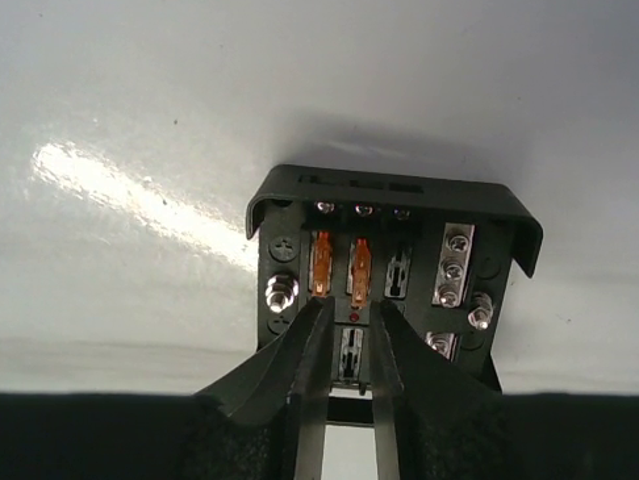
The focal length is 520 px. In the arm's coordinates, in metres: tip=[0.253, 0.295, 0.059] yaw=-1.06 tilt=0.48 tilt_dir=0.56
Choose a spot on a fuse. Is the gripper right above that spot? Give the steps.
Fuse: pixel (360, 266)
Going straight down, the gripper lands at: (344, 280)
Error right in the image ≈ 0.005 m
Error up in the image ≈ 0.006 m
Image right, in the arm's axes = (cos(yaw), sin(yaw)) = (cos(-1.06), sin(-1.06)) = (0.489, -0.872)
Image up, in the arm's axes = (-sin(yaw), cos(yaw)) = (0.872, 0.489)
Move = error right × image right + error up × image up = 0.005 × (0.489, -0.872) + 0.006 × (0.872, 0.489) = (0.008, -0.001) m
Target = tip + move = (0.253, 0.295) + (0.008, -0.001) = (0.261, 0.294) m
Distance to move = √(0.008² + (-0.001)²) = 0.008 m
Lined up (within 0.02 m)? 0.008 < 0.02, so yes
